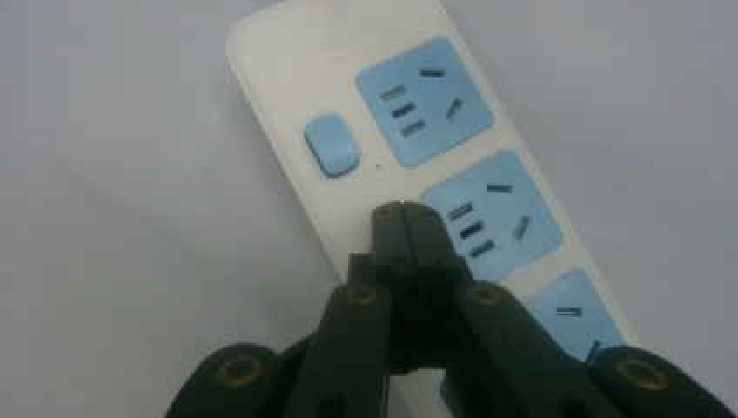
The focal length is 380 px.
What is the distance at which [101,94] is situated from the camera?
0.139 meters

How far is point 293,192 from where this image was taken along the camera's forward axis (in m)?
0.140

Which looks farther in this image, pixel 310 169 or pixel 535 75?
pixel 535 75

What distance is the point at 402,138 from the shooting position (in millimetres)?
115

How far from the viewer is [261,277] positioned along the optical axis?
0.444ft

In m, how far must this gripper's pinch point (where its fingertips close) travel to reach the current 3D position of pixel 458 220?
0.018

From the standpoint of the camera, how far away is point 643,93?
15.9 cm

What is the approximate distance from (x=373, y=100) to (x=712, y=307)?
15.6cm

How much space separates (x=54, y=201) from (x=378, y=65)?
0.402ft

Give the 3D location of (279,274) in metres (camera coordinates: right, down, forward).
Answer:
(-0.032, 0.024, 0.136)

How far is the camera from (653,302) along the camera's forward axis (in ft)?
0.481

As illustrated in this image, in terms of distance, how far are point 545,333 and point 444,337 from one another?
2.1cm

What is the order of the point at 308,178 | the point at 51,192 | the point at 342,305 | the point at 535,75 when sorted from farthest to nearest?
1. the point at 535,75
2. the point at 51,192
3. the point at 308,178
4. the point at 342,305

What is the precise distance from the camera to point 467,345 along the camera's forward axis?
0.211 feet

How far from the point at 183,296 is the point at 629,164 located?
7.08 inches

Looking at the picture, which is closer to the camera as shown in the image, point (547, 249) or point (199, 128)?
point (547, 249)

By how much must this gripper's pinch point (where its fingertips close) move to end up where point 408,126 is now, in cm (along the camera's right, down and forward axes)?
(0.3, -3.2, 0.3)

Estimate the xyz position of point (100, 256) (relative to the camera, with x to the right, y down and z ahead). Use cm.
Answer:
(-9.4, 1.7, 13.2)

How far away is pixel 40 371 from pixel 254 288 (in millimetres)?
74

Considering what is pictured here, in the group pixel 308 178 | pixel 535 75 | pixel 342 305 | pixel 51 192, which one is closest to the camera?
pixel 342 305

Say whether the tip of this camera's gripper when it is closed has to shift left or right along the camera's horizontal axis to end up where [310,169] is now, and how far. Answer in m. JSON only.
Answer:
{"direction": "left", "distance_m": 0.026}

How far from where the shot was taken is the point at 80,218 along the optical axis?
0.133m

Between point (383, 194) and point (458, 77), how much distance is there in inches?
1.76

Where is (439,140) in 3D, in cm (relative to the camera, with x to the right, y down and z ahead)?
(2.2, -2.1, 11.6)

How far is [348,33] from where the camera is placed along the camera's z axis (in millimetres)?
119

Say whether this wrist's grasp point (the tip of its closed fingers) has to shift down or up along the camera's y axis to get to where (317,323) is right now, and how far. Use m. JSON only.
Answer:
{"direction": "down", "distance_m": 0.034}
